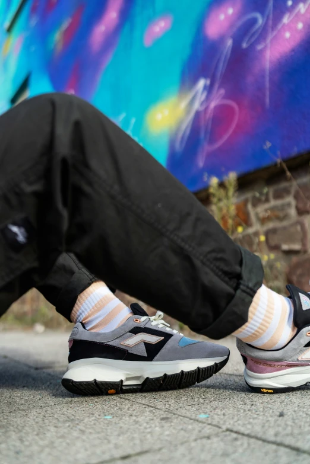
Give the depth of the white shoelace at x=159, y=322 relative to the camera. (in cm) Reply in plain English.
From where the picture was taken, the white shoelace at x=159, y=322 is about 137.4 centimetres away.
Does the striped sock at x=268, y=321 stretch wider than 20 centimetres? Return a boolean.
False
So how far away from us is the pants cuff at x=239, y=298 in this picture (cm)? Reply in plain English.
Along the camera's viewing axis, the pants cuff at x=239, y=298 is 103.6 centimetres out.
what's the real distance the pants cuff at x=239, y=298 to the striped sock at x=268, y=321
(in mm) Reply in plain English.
The distance from the pants cuff at x=239, y=298 to the striped sock at x=268, y=321 is 124 millimetres.
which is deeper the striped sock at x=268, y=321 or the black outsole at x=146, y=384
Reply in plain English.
Of the striped sock at x=268, y=321 and the black outsole at x=146, y=384, the one sitting further away is the black outsole.
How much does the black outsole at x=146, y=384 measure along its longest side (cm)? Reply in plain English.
The actual length of the black outsole at x=146, y=384 is close to 32.6 centimetres.
